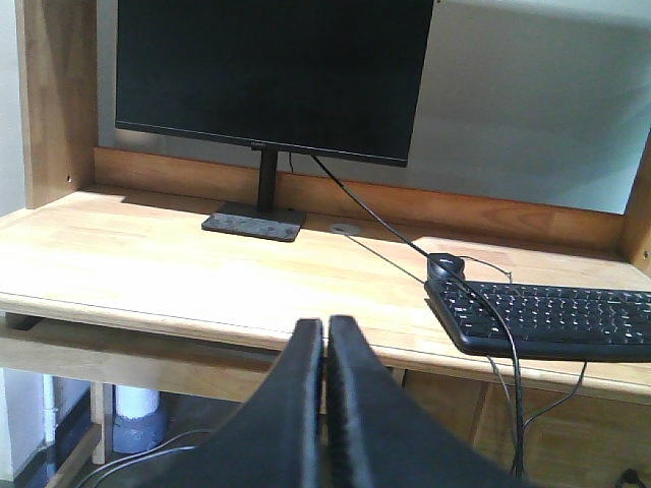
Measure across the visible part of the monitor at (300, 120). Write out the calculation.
Real size ≈ 54.0 cm
Opposite edges: (116, 120), (413, 120)
Apparent size = 413 − 116 = 297 px
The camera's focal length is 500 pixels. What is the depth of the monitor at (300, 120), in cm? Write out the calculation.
Depth = focal length × real size / apparent size = 500 × 54.0 / 297 = 90.9 cm
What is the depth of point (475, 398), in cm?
67.0
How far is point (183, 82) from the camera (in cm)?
90.2
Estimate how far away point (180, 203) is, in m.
1.041
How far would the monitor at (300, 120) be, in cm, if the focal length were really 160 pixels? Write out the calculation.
Depth = focal length × real size / apparent size = 160 × 54.0 / 297 = 29.1 cm
